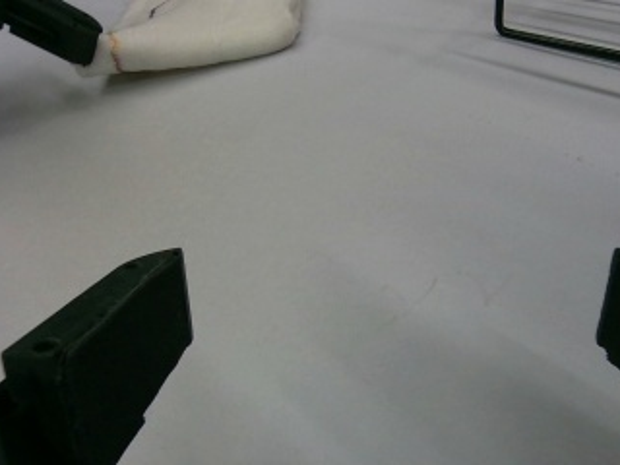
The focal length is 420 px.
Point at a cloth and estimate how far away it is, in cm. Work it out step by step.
Position in the image: (171, 33)
Edge pixels: (99, 39), (299, 22)
Span in pixels = √((299 − 99)² + (39 − 22)²) = 201 px
Real span ≈ 12.2 cm
Distance from the camera = focal length × real span ÷ span in pixels = 420 × 12.2 ÷ 201 = 25.5 cm
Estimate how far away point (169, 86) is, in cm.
26.5
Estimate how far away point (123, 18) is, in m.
0.321
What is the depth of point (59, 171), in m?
0.230
